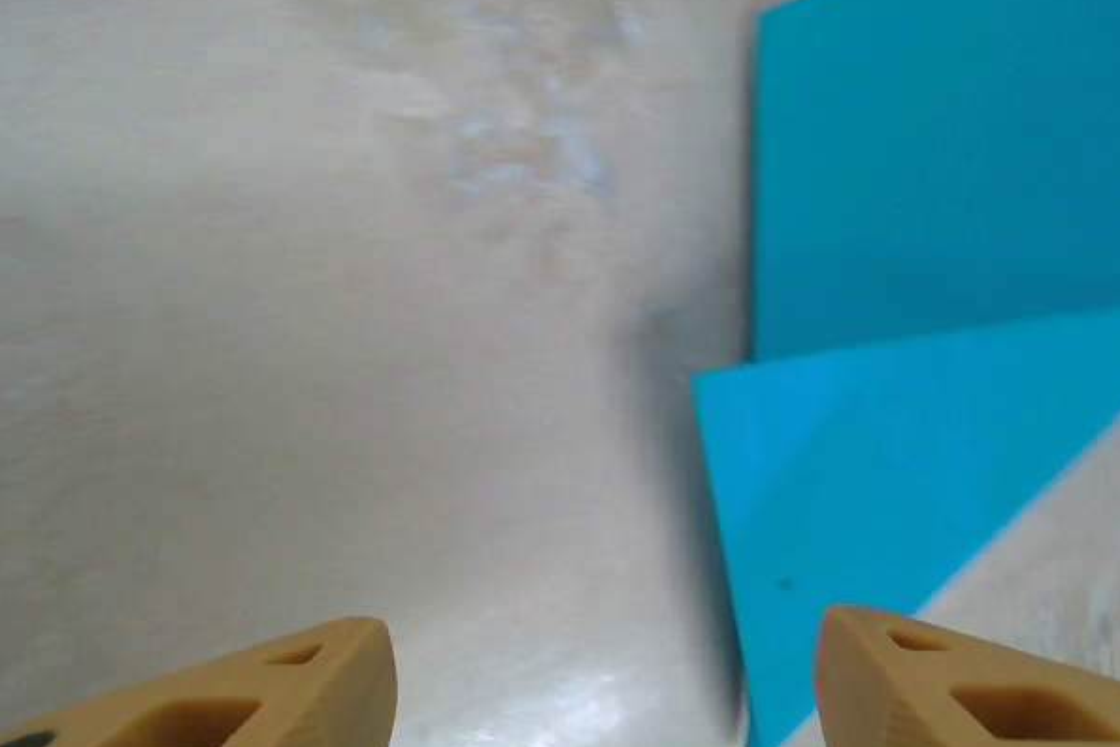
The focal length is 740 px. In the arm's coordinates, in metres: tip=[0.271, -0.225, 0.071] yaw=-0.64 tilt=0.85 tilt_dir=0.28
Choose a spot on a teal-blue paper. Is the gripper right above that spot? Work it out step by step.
Teal-blue paper: pixel (979, 163)
Spot straight below the gripper: (427, 597)
Error right in the image ≈ 0.103 m
Error up in the image ≈ 0.094 m
Image right, in the arm's axes = (cos(yaw), sin(yaw)) = (cos(-0.64), sin(-0.64)) = (0.802, -0.597)
Image up, in the arm's axes = (-sin(yaw), cos(yaw)) = (0.597, 0.802)
Move = error right · image right + error up · image up = 0.103 · (0.802, -0.597) + 0.094 · (0.597, 0.802) = (0.139, 0.014) m
Target = tip + move = (0.271, -0.225) + (0.139, 0.014) = (0.410, -0.211) m
Distance to move = √(0.139² + 0.014²) = 0.140 m
Lined up (within 0.02 m)? 0.140 ≥ 0.02, so no
